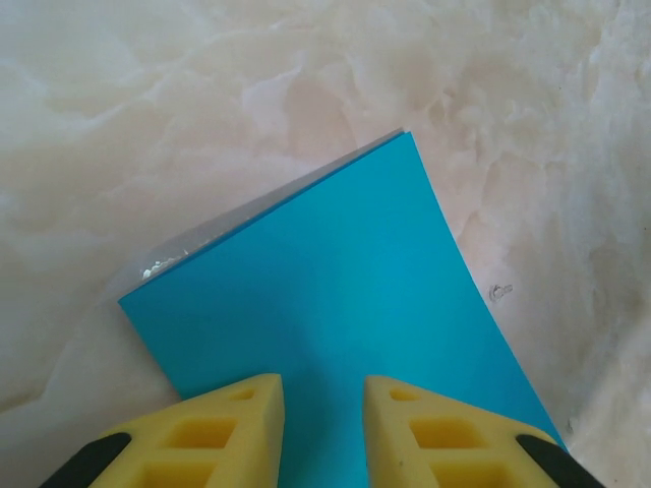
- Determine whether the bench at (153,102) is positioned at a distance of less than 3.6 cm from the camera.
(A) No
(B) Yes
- (A) No
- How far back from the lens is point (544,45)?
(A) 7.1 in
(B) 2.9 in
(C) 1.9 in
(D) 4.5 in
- (A) 7.1 in
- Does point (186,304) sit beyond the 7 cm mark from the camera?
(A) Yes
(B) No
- (A) Yes
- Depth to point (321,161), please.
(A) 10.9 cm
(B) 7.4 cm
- (A) 10.9 cm
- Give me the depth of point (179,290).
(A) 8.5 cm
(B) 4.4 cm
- (A) 8.5 cm
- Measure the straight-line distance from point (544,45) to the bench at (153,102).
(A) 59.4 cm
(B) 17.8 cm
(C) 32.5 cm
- (B) 17.8 cm
